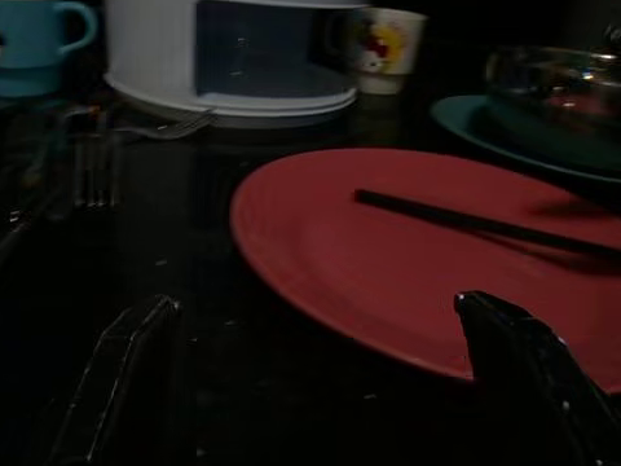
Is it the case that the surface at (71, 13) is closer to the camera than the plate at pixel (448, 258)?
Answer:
no
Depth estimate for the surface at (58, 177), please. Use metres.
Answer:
0.291 m
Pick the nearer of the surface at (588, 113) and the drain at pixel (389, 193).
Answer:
no drain in view
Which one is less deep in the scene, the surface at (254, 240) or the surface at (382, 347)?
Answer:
the surface at (382, 347)
